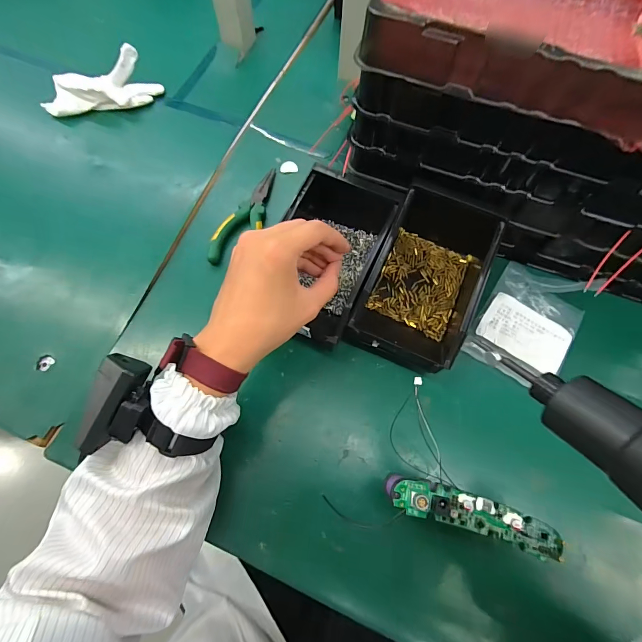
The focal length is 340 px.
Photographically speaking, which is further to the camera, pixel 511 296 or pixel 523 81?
pixel 511 296

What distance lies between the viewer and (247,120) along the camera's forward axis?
490mm

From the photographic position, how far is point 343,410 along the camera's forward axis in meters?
0.356

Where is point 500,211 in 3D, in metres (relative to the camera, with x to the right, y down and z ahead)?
(0.188, -0.115, 0.358)

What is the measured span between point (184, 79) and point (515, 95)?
0.490 metres

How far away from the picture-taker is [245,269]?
0.837 ft

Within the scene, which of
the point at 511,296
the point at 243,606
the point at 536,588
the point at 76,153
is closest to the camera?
the point at 536,588

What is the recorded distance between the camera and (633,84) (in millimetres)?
237

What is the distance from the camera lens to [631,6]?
31.3 centimetres

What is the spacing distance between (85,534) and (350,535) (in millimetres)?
212

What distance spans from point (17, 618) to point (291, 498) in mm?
198

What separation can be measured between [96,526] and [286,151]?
462 millimetres

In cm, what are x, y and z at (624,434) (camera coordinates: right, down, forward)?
(10.5, 3.9, 11.8)

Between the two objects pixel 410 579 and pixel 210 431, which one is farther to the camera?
pixel 410 579

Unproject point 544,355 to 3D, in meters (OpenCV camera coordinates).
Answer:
(0.238, 0.037, 0.363)

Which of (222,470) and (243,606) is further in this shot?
(243,606)

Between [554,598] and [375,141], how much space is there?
1.486ft

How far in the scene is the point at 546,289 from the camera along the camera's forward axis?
385 mm

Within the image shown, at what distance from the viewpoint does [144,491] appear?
0.808ft

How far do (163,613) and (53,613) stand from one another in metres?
0.081

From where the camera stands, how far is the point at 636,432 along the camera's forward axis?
0.384 ft

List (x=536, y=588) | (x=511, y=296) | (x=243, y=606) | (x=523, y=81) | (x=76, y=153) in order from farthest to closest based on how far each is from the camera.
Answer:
(x=76, y=153)
(x=243, y=606)
(x=511, y=296)
(x=536, y=588)
(x=523, y=81)

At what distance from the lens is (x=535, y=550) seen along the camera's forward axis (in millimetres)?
238
